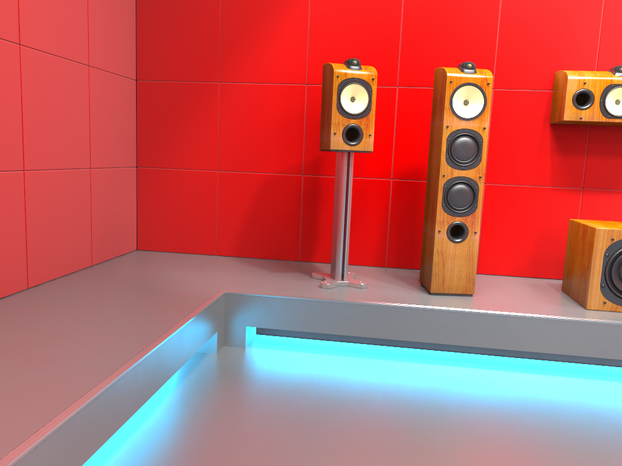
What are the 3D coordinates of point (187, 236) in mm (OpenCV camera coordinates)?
(-732, 20, 3204)

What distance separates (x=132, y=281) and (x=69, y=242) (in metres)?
0.38

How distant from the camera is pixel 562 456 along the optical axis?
5.30 feet

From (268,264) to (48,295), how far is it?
3.83ft

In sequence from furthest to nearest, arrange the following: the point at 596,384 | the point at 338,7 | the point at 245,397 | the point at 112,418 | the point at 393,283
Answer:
the point at 338,7 > the point at 393,283 > the point at 596,384 > the point at 245,397 > the point at 112,418

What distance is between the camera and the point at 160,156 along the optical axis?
3.16 meters

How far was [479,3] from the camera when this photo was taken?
2.80 m

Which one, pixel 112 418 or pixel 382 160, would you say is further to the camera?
pixel 382 160

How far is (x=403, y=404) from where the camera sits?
192 cm

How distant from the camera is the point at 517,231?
9.60ft

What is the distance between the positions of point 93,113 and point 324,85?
1.17 meters

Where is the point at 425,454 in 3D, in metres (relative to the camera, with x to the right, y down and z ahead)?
(0.34, 0.66, 1.59)

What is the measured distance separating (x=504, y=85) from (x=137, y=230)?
2237mm

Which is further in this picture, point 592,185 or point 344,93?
point 592,185

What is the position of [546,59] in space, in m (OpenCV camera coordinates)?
(1.22, -0.90, 2.79)

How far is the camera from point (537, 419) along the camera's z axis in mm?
1844

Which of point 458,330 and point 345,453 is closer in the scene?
point 345,453

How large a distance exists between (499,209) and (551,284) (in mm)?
474

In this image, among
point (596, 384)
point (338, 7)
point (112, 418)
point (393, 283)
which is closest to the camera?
point (112, 418)

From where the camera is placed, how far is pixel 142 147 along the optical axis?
3.17m

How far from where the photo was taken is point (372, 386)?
205 cm

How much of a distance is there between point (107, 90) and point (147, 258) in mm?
930

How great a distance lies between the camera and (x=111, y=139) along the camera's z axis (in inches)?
114
